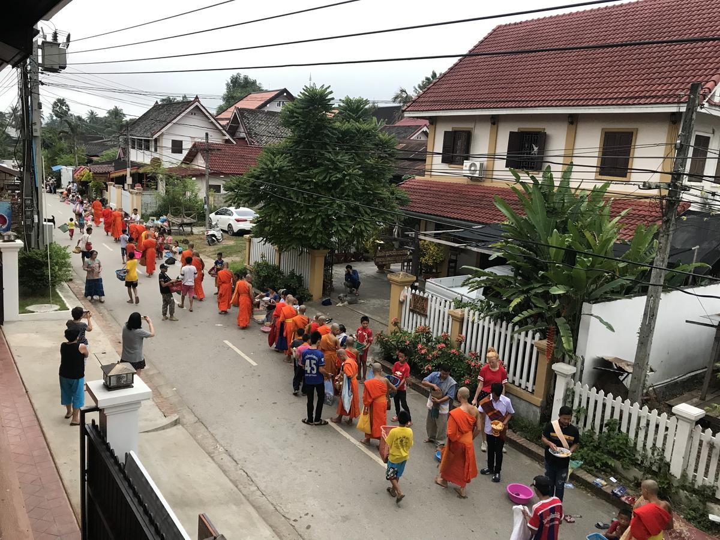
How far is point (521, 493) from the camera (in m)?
7.62
